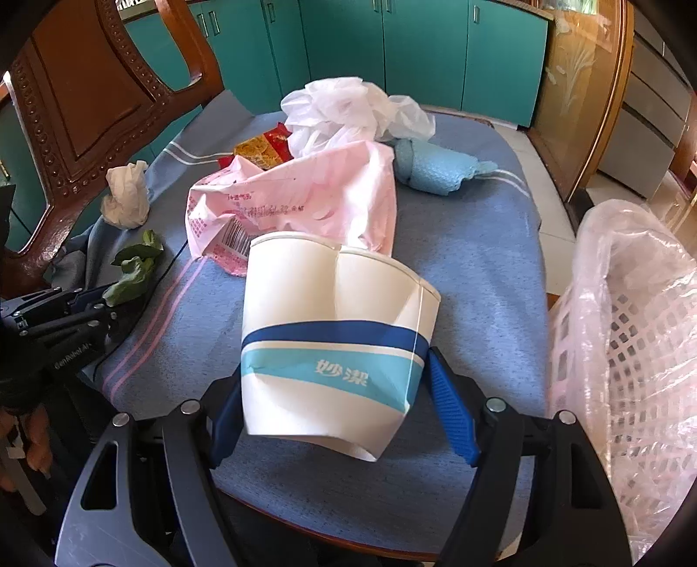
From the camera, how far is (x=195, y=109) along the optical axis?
292 mm

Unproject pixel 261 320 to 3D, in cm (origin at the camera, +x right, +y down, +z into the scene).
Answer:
(-2.9, 1.3, 9.0)

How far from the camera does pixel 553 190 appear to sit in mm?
838

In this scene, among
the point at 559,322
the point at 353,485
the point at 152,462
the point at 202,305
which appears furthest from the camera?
the point at 202,305

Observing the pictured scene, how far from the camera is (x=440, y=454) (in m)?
0.096

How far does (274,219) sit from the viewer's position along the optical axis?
0.141 m

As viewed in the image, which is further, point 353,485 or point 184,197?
point 184,197

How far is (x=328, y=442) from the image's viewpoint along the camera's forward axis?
78 mm

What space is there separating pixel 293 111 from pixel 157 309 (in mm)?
169

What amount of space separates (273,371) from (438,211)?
0.152 m

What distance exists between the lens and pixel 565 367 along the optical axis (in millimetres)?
94

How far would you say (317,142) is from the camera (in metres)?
0.155

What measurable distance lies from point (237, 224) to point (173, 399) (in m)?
0.109

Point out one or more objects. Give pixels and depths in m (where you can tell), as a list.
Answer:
- rolled light blue cloth (435, 170): 0.169 m
- crumpled pink plastic bag (305, 200): 0.144 m
- pink lattice basket (631, 349)
- bunched white plastic bag (348, 109): 0.140 m
- white paper cup (335, 331): 0.089 m

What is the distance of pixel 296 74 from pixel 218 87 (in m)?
1.085

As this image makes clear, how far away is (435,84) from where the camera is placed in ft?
3.529

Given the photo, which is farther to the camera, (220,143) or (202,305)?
(220,143)

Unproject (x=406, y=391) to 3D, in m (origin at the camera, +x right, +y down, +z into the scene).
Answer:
(0.022, 0.040, 0.091)
